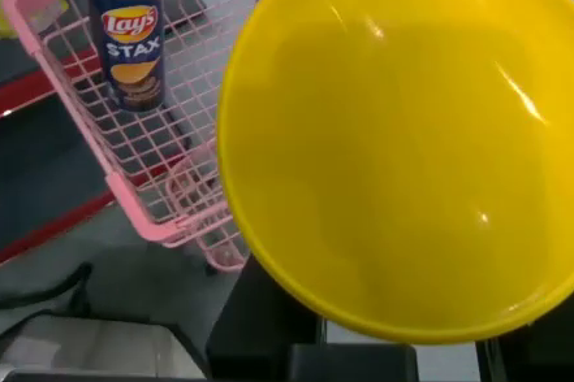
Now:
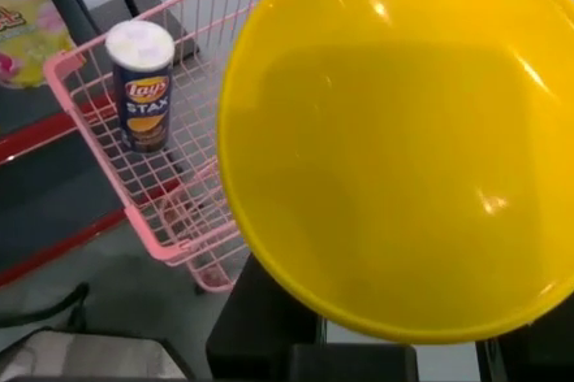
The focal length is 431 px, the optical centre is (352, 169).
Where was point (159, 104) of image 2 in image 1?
[148, 46]
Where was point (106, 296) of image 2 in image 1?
[110, 277]
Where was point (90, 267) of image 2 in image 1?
[93, 245]
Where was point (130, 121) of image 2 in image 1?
[114, 69]
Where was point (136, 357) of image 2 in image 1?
[143, 344]
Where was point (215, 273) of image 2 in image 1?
[228, 251]
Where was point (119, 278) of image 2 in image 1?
[124, 257]
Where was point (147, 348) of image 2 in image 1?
[155, 334]
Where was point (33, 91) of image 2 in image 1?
[10, 43]
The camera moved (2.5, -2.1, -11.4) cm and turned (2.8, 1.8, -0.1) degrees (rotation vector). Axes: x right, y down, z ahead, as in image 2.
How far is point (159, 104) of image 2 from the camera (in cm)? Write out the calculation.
Same point in image 1: (148, 46)
Lens distortion: small
Corrected for the turn = (148, 46) rotated by (-2.8, -1.8, 0.1) degrees = (134, 66)
Disparity in y = 66 - 104 = -38 px
Pixels from centre = 66 - 169 = -103 px
Depth = (focal length · move down - pixels from centre · move ahead) / disparity = (431 · (-2.1) - (-103) · (-11.4)) / (-38) = (-905.1 - 1174.2) / (-38) = -2079.3 / (-38) = 54.7 cm
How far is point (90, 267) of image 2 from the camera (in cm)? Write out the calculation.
Same point in image 1: (93, 245)
Lens distortion: small
Corrected for the turn = (93, 245) rotated by (-2.8, -1.8, 0.1) degrees = (71, 268)
Disparity in x = 71 - 90 = -19 px
Pixels from centre = 71 - 352 = -281 px
Depth = (focal length · move right - pixels from centre · move ahead) / disparity = (431 · 2.5 - (-281) · (-11.4)) / (-19) = (1077.5 - 3203.4) / (-19) = -2125.9 / (-19) = 111.9 cm
